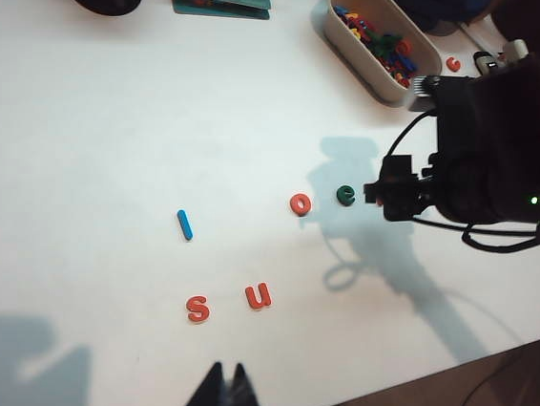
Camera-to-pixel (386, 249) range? 515 mm or so.
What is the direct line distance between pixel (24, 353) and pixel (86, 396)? About 61 mm.
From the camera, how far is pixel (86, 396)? About 357 mm from the camera.
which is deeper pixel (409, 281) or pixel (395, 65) Pixel (395, 65) is deeper.
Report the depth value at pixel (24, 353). That's 353 mm.
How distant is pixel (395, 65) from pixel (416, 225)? About 237 mm.
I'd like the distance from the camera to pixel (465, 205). It's roughly 343 mm from the lens.
